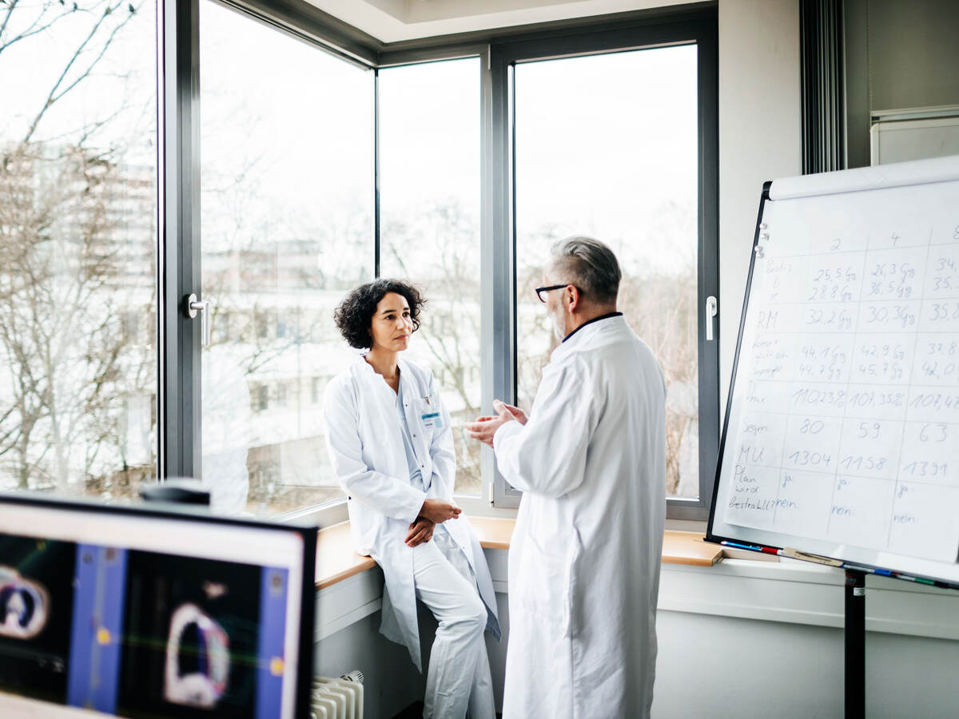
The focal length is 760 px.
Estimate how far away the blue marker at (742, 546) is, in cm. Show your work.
Edge pixels: (719, 543), (759, 549)
Physical size across the line of sight ≈ 11.3 cm
Size in pixels = √((759 - 719)² + (549 - 543)²) = 40 px
Distance from the camera = focal length × physical size / size in pixels = 760 × 11.3 / 40 = 214.7 cm
